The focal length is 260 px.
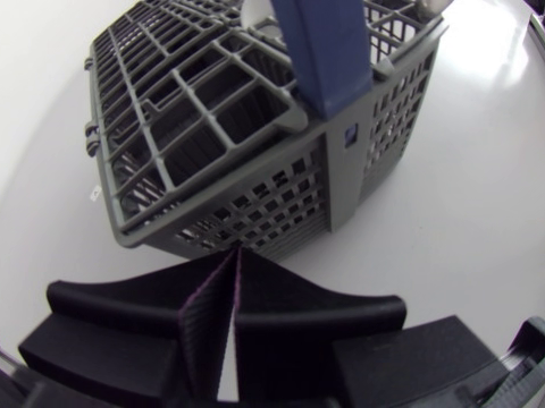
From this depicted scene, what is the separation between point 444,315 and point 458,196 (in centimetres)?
8.5

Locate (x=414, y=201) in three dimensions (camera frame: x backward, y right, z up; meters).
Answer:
(-0.163, 0.101, 0.000)

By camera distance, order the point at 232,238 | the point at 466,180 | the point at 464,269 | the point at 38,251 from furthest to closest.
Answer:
the point at 38,251, the point at 466,180, the point at 464,269, the point at 232,238

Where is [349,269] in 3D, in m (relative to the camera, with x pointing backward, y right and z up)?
(-0.158, 0.050, -0.043)

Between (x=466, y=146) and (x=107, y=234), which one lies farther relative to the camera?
(x=107, y=234)

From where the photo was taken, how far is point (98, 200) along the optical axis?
0.236 metres

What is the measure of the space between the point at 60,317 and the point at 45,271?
0.315m

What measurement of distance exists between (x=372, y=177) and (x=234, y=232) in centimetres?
9.5

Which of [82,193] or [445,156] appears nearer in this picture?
[445,156]

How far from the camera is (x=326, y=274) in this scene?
0.526 ft

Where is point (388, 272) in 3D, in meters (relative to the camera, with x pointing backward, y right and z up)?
(-0.151, 0.075, -0.045)

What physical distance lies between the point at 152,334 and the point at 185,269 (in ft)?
0.120

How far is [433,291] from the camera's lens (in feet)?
0.452

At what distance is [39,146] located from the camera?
349 mm

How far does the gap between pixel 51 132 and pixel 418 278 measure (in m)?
0.592

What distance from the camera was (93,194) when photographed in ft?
0.794

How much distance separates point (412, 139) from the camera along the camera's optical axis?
0.179 meters

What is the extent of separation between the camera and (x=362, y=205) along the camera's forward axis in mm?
171

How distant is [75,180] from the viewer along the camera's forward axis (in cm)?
26.3

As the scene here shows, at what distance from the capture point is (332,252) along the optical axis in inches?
6.50

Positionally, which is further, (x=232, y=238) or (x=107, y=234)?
(x=107, y=234)

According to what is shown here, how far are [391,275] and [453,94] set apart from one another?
179mm

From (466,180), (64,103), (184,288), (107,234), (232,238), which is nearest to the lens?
(184,288)
